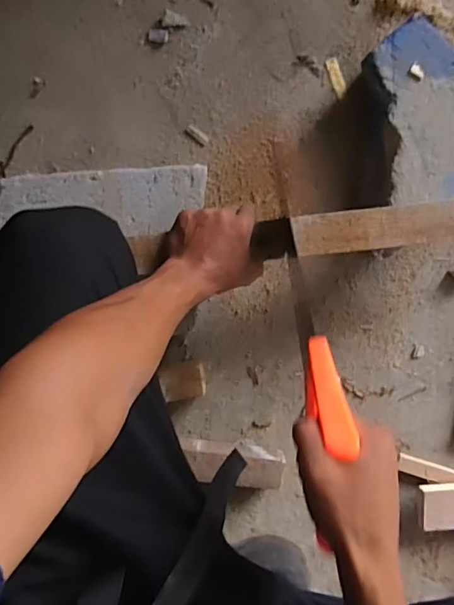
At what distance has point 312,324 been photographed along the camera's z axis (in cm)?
65.8

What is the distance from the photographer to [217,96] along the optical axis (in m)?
0.633

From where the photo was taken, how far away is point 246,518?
672mm

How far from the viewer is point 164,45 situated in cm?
62.5

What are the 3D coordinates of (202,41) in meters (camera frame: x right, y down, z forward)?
(-0.033, -0.343, 0.629)

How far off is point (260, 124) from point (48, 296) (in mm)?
381

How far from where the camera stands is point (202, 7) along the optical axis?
2.063 feet

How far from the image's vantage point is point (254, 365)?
2.160 feet

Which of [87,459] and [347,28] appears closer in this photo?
[87,459]

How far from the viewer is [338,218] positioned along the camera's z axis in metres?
0.532

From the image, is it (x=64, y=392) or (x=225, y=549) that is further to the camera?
(x=225, y=549)

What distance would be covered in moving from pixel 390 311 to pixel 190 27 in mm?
463

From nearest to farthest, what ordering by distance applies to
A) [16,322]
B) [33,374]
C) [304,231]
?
[33,374]
[16,322]
[304,231]

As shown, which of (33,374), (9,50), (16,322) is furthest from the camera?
(9,50)

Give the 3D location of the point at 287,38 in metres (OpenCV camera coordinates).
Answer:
(0.079, -0.349, 0.632)

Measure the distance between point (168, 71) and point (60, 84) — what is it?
14.2 centimetres

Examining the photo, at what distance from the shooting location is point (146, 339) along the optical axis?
0.357 m

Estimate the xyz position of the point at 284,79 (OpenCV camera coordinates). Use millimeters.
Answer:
(76, -296, 634)

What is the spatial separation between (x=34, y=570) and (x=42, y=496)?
182 mm

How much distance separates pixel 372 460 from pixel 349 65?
52.8 centimetres

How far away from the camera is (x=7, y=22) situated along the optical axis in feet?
2.021

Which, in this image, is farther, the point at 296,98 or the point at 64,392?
the point at 296,98

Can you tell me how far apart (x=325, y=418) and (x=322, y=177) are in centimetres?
39.8
